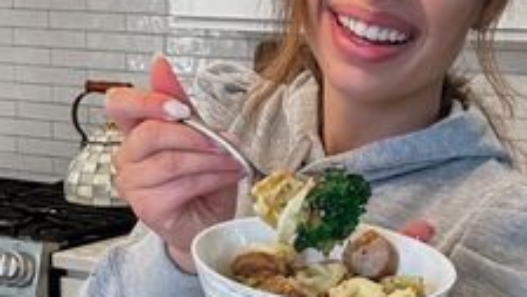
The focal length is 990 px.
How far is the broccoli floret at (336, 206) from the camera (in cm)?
63.0
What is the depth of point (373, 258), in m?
0.64
